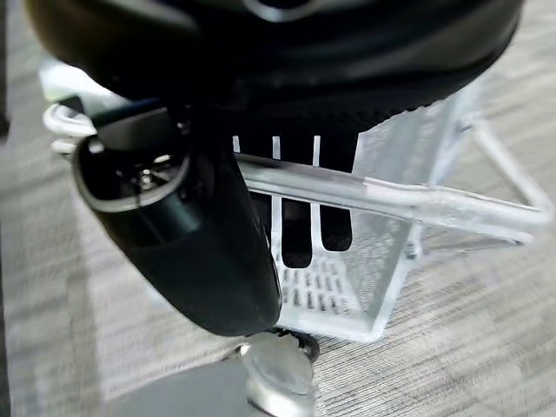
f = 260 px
Input: How much farther off is the spot at pixel [307, 253] than the spot at pixel [241, 259]? Report lengths in cm.
Output: Compared with the spot at pixel [241, 259], the spot at pixel [307, 253] is farther from the lens by 5.7 cm.
Input: How far does the camera sit from the spot at pixel [474, 354]? Report lengths in cm.
Output: From the lens, the spot at pixel [474, 354] is about 55.2 cm away.
Input: Compute the depth of the spot at pixel [538, 292] in camera coordinates. Report lengths in cm.
Output: The spot at pixel [538, 292] sits 57.7 cm from the camera.
Input: Find the depth of the spot at pixel [145, 16]. Report lengths in cm.
Output: From the lens, the spot at pixel [145, 16] is about 4.1 cm away.
